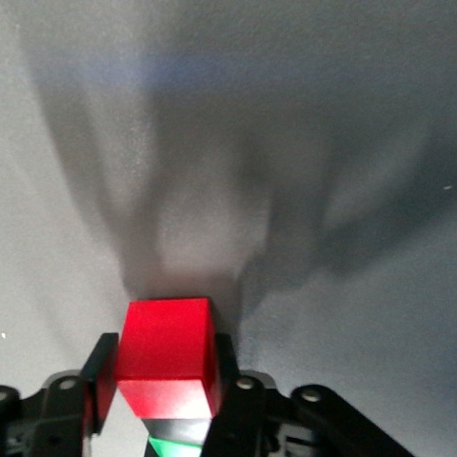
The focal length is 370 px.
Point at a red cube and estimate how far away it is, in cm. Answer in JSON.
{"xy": [167, 375], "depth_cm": 12.5}
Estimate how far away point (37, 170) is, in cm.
12.9
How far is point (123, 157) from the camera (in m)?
0.121
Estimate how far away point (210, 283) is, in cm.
15.3
